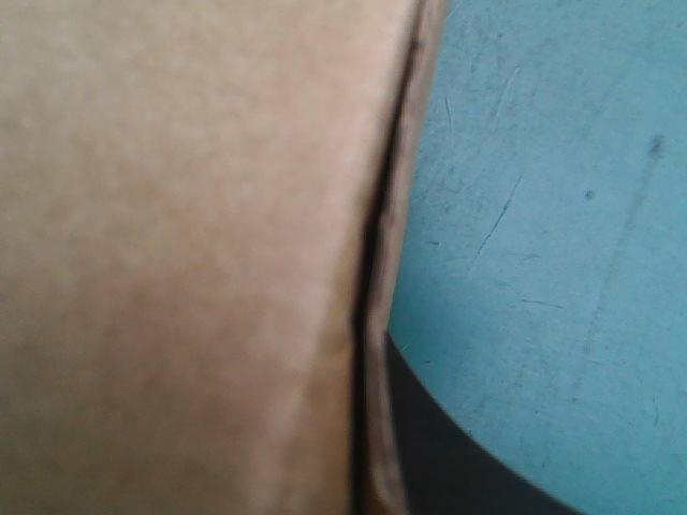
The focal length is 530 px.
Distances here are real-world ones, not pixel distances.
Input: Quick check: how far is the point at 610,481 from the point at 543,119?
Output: 165 mm
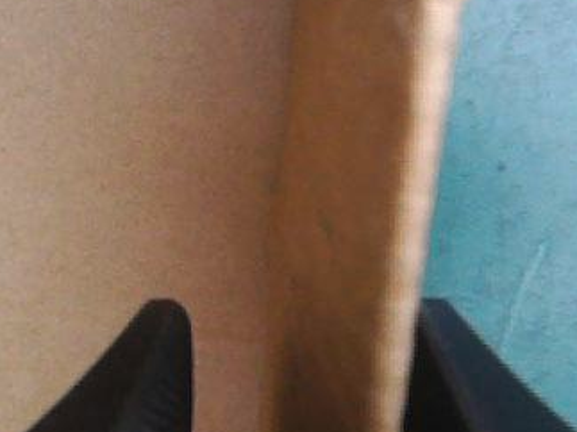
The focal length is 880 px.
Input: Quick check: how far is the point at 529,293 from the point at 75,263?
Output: 93 mm
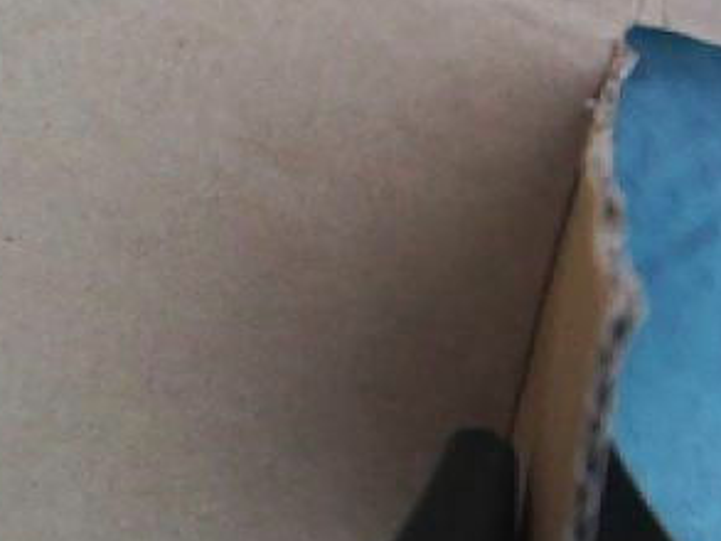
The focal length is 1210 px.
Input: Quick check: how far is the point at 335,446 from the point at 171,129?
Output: 55 mm
